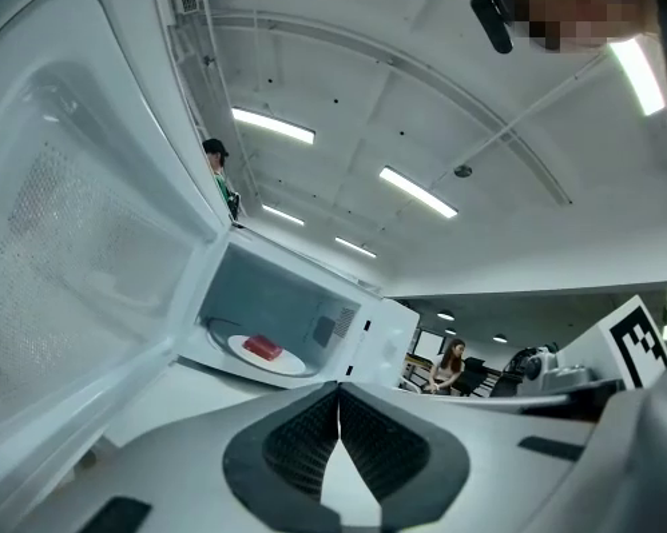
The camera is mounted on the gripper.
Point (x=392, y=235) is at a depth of 538 centimetres.
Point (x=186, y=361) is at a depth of 29 centimetres.
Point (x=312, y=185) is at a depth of 492 centimetres.
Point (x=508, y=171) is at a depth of 218 centimetres.
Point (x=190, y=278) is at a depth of 24 centimetres.
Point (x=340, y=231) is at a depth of 617 centimetres.
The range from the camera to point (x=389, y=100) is 227 centimetres.
